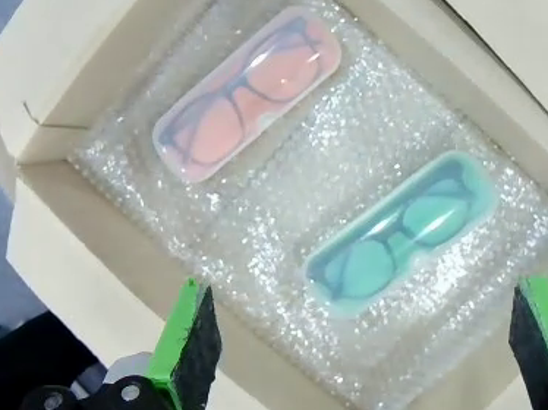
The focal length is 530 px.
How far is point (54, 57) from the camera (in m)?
0.329
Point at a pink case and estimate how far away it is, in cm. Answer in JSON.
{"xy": [249, 91], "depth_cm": 42.3}
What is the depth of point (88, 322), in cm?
36.8
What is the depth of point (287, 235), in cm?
42.4
